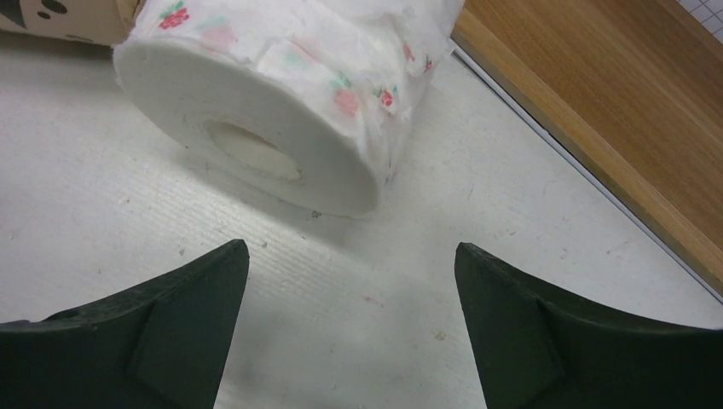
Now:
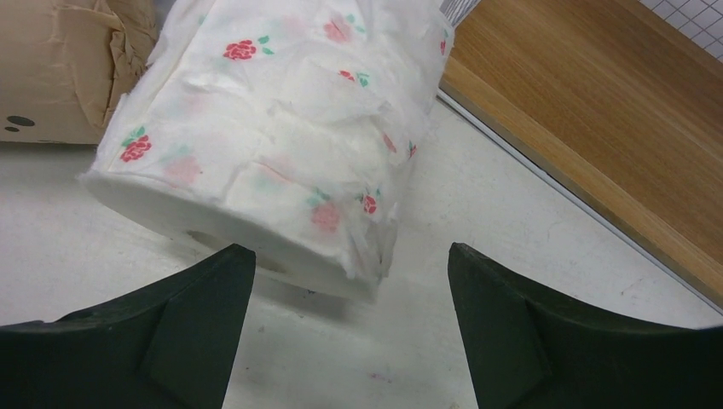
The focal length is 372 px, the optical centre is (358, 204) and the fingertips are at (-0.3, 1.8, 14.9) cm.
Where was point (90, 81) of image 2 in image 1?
out of view
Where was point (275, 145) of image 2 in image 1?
[306, 28]
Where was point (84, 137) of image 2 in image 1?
[112, 35]
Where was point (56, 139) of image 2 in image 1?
[83, 35]
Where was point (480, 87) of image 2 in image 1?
[493, 43]
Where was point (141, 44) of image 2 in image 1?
out of view
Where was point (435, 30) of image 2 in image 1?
out of view
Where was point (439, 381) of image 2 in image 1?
[429, 311]
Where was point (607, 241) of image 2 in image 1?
[598, 203]
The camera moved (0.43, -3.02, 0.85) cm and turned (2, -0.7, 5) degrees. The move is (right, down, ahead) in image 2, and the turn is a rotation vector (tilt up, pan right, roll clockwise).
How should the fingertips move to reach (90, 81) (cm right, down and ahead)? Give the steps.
Match in image 1: out of view, so can't triangulate
Depth ≈ 13.4 cm
Right of the camera ≈ -9.8 cm
Down from the camera ≈ -4.5 cm
From the fingertips = (right, down, depth) − fingertips = (-9.8, -4.5, 13.4) − (-0.3, 1.8, 14.9) = (-9.5, -6.3, -1.5) cm
Is that point where the fingertips would close? no
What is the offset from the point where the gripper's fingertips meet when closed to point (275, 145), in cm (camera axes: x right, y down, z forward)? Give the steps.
Match in image 1: (306, 28)
Lens distortion: small
With the camera's turn undone = (306, 28) rotated by (-2, 0.7, -5) degrees = (297, 49)
Disparity in y = 49 − 145 = -96 px
Pixels from centre = 49 − 204 = -155 px
Depth = (focal length × move down − pixels from centre × move ahead) ÷ disparity = (372 × (-3.02) − (-155) × 0.85) ÷ (-96) = (-1123.44 − (-131.75)) ÷ (-96) = -991.69 ÷ (-96) = 10.3 cm
Right of the camera = (x − centre x) × depth ÷ focal length = (275 − 358) × 10.3 ÷ 372 = -2.3 cm
Down from the camera = (y − centre y) × depth ÷ focal length = (145 − 204) × 10.3 ÷ 372 = -1.6 cm
From the fingertips = (right, down, depth) − fingertips = (-2.3, -1.6, 10.3) − (-0.3, 1.8, 14.9) = (-2.0, -3.4, -4.6) cm
Is that point where the fingertips would close? no
